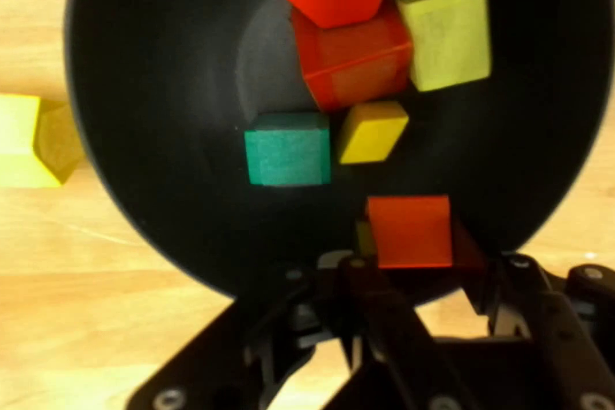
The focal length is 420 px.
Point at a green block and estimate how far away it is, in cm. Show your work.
Position in the image: (287, 155)
Edges: (245, 151), (330, 148)
Apparent size = sqrt((330 - 245)^2 + (151 - 148)^2) = 85 px
True size ≈ 3.3 cm
Distance = focal length * true size / apparent size = 420 * 3.3 / 85 = 16.3 cm
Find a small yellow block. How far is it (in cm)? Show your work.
Position in the image: (374, 133)
Edges: (370, 103), (375, 161)
Apparent size = sqrt((375 - 370)^2 + (161 - 103)^2) = 58 px
True size ≈ 2.5 cm
Distance = focal length * true size / apparent size = 420 * 2.5 / 58 = 18.1 cm
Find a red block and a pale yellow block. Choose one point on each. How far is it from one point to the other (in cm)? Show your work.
Red block: pixel (411, 233), depth ≈ 16.1 cm
Pale yellow block: pixel (452, 46), depth ≈ 14.6 cm
Difference across the image ≈ 6.6 cm
Depth difference = 16.1 - 14.6 = 1.5 cm
Distance = sqrt(difference across the image^2 + depth difference^2) = sqrt(6.6^2 + 1.5^2) = 6.8 cm
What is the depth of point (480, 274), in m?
0.142
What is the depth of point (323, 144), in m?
0.166
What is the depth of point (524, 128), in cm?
16.1
